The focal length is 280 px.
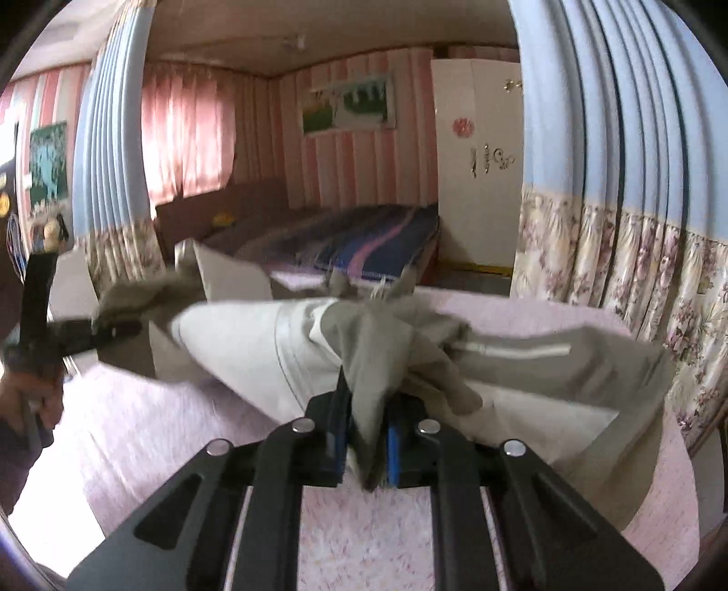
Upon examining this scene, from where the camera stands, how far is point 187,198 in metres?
2.265

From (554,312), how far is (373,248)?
122.6 centimetres

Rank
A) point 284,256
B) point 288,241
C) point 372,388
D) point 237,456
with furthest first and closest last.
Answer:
point 288,241, point 284,256, point 372,388, point 237,456

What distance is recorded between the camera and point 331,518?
0.639 feet

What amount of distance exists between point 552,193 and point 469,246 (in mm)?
2231

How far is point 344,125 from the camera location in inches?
118.01

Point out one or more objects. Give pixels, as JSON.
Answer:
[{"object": "flowered curtain", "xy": [614, 255]}]

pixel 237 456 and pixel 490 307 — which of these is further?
pixel 490 307

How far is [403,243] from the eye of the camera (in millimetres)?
1681

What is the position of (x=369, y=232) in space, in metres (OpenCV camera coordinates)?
(0.030, -0.475, 1.989)

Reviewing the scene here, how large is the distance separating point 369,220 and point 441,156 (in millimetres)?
935

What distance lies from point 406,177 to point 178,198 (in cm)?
251.6

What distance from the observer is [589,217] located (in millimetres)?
425

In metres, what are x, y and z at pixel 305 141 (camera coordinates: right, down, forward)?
(-0.794, -2.103, 3.258)

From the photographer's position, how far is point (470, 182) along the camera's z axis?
7.564 ft

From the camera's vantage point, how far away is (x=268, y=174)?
135.59 inches

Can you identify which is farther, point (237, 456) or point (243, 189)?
point (243, 189)

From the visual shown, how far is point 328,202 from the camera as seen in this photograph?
3.548m
